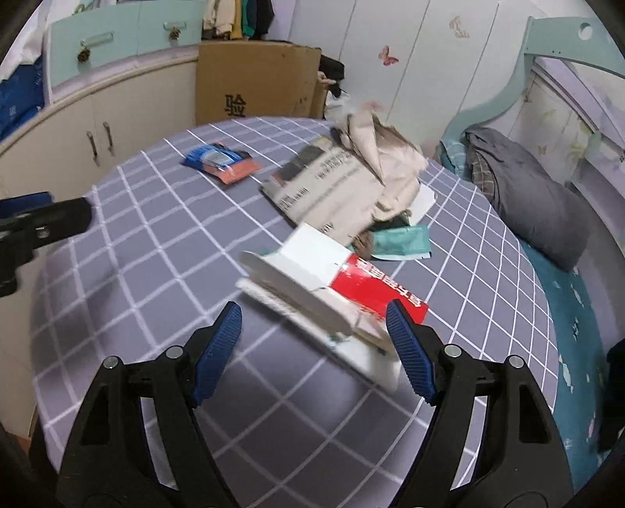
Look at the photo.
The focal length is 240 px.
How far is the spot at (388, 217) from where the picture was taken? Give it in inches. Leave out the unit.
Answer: 6.7
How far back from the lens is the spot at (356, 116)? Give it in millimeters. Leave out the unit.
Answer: 201
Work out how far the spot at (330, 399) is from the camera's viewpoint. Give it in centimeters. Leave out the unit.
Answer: 10.9
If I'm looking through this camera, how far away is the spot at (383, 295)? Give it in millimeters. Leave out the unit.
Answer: 140
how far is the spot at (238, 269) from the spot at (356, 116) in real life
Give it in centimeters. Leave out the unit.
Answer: 16.8
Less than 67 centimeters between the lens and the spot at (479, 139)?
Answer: no
